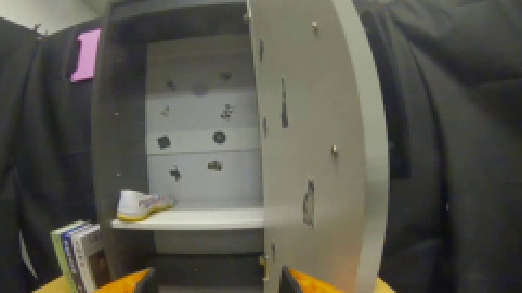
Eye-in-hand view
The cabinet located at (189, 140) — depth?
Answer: ~27.6 in
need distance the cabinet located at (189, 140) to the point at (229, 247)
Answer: ~14.7 in
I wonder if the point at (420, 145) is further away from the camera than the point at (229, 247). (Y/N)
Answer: Y
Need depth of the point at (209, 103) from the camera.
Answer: ~28.2 in
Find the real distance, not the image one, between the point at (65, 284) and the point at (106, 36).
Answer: ~32.5 in
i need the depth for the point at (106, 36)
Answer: ~18.2 in
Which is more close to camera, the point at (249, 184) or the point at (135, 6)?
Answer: the point at (135, 6)
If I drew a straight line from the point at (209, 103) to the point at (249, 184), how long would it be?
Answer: ~11.4 in
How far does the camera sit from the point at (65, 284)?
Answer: ~19.5 in
